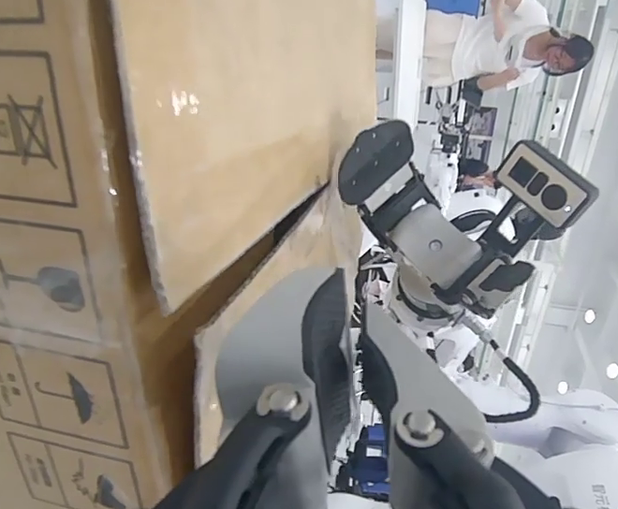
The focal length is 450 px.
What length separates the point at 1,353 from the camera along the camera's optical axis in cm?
14.0

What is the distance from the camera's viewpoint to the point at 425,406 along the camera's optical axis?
9.2 cm

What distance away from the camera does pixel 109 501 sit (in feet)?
0.503

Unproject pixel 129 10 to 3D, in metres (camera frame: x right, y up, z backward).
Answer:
(-0.038, 0.051, -0.103)

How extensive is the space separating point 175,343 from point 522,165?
278mm

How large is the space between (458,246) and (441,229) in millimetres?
17

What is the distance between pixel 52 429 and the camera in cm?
14.6

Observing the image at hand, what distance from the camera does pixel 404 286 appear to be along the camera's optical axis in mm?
339

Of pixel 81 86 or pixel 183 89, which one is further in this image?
pixel 183 89

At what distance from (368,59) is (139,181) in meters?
0.269

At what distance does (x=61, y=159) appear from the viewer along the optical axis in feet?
0.358

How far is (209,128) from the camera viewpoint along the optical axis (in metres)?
0.136

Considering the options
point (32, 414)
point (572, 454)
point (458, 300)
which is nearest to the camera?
point (32, 414)

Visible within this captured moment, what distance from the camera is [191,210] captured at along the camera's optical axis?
12.9cm

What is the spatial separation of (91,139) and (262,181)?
0.247ft

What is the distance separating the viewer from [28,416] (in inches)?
5.82

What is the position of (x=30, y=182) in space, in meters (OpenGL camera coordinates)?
(-0.066, 0.017, -0.114)

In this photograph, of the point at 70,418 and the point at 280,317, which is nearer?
the point at 280,317

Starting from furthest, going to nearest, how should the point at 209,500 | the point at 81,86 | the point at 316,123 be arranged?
1. the point at 316,123
2. the point at 81,86
3. the point at 209,500

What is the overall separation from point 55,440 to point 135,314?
0.066 metres

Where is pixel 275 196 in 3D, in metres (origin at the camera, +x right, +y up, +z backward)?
(-0.013, 0.023, -0.187)

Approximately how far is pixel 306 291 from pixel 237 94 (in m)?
0.070
